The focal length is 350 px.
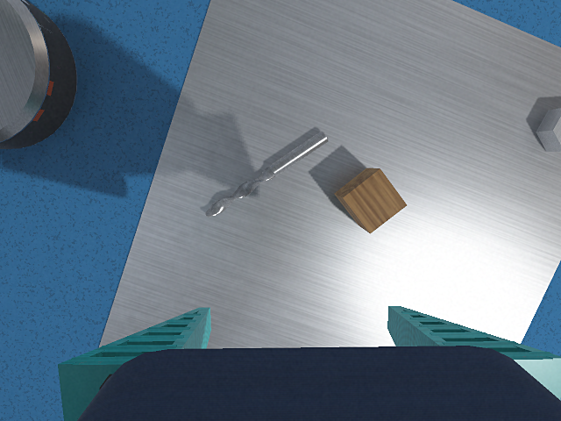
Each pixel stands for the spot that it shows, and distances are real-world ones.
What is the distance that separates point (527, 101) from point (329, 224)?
0.144 meters

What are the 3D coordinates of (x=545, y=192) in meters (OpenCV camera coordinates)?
(0.171, -0.012, 0.226)

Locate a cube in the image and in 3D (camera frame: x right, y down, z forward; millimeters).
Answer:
(370, 199), at (50, -6, 196)

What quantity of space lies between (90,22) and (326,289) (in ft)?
0.704

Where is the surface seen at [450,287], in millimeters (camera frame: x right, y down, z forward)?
(113, 51, 233)

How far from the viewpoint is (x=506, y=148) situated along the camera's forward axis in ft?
0.726

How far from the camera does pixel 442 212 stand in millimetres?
225

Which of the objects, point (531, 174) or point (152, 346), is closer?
point (152, 346)

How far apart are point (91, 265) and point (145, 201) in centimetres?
5.5

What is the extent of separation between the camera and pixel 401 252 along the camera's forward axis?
0.748 ft

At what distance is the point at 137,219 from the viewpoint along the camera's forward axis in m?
0.219

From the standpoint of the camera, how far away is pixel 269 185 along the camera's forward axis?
0.717 ft

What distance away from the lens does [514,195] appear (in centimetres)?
22.6

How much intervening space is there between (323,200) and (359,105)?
0.203ft

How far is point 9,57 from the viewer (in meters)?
0.171

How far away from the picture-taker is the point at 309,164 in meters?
0.218

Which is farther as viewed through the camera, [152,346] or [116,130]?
[116,130]

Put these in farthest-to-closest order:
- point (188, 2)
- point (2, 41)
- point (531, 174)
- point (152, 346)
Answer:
point (531, 174), point (188, 2), point (2, 41), point (152, 346)
